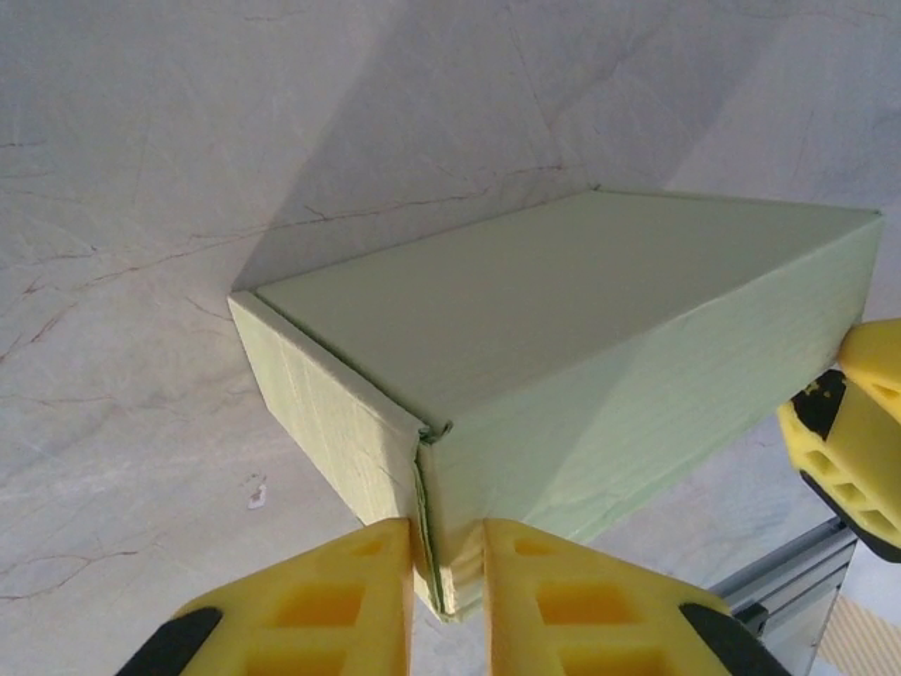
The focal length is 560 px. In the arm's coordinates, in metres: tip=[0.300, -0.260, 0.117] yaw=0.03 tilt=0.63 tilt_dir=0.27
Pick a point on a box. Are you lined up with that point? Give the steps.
Box: pixel (537, 365)
Spot straight below the gripper: (447, 549)
Gap right in the image ≈ 0.017 m
Gap up in the image ≈ 0.030 m
Image right, in the arm's axes = (cos(yaw), sin(yaw)) = (cos(0.03), sin(0.03)) = (1.000, 0.030)
Image up, in the arm's axes = (-sin(yaw), cos(yaw)) = (-0.030, 1.000)
Move = gap right * image right + gap up * image up = 0.017 * (1.000, 0.030) + 0.030 * (-0.030, 1.000) = (0.016, 0.031) m
Goal = tip + move = (0.300, -0.260) + (0.016, 0.031) = (0.316, -0.229) m
Length of the move = sqrt(0.016^2 + 0.031^2) = 0.035 m
Lined up (within 0.02 m)? 0.035 >= 0.02, so no
